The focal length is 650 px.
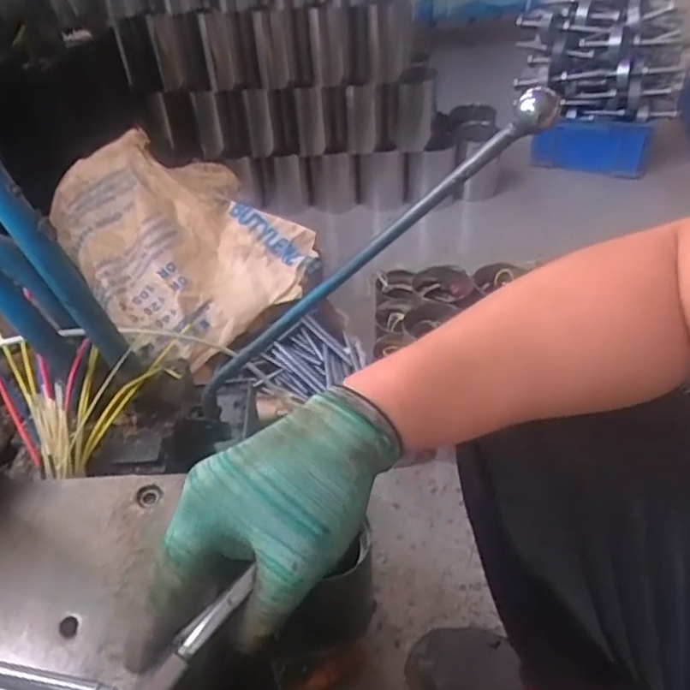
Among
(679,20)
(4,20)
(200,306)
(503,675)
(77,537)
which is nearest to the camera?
(77,537)

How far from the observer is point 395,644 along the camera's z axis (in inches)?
32.70

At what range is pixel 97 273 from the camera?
104.1cm

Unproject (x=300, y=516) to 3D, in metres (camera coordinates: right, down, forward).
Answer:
(-0.021, 0.082, 0.311)

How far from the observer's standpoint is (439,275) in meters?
1.01

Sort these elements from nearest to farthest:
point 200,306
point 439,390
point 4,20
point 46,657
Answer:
point 439,390 < point 46,657 < point 200,306 < point 4,20

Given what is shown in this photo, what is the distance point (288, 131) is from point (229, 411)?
95.2 cm

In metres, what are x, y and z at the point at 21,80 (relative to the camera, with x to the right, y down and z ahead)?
(-0.610, -0.498, 1.226)

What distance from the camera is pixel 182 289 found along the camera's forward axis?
1.04 meters

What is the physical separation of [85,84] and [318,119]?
537 millimetres

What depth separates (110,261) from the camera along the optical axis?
1.04 metres

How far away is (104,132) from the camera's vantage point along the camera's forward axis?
127.6 centimetres

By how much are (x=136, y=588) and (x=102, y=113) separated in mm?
1067

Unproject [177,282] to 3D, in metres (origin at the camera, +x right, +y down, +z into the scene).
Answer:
(-0.267, -0.100, 1.037)

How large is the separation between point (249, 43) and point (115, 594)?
133.6cm

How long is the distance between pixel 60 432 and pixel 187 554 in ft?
1.10

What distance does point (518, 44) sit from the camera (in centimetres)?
163.2

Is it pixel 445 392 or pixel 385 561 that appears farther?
pixel 385 561

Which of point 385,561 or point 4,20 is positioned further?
point 4,20

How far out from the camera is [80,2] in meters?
1.40

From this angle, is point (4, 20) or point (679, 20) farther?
point (679, 20)

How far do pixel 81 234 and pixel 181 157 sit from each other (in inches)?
22.11

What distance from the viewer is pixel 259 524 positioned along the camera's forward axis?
1.019 feet
